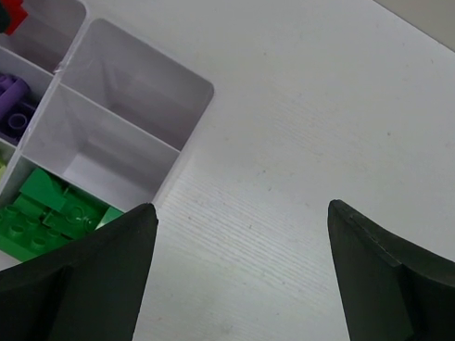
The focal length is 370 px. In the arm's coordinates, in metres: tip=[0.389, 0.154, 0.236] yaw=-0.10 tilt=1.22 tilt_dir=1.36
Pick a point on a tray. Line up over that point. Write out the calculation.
Tray: pixel (58, 78)
Spot straight below the gripper: (191, 255)
Gap right in the image ~ -0.103 m
Gap up in the image ~ 0.101 m
Image right, in the arm's axes = (cos(yaw), sin(yaw)) = (cos(-0.10), sin(-0.10)) = (0.995, -0.100)
Image up, in the arm's axes = (-sin(yaw), cos(yaw)) = (0.100, 0.995)
Move = gap right * image right + gap up * image up = -0.103 * (0.995, -0.100) + 0.101 * (0.100, 0.995) = (-0.092, 0.111) m
Target = tip + move = (0.389, 0.154) + (-0.092, 0.111) = (0.297, 0.265) m
Distance to move = sqrt((-0.092)**2 + 0.111**2) = 0.144 m
Lined up to begin with (within 0.02 m)? 0.144 >= 0.02, so no
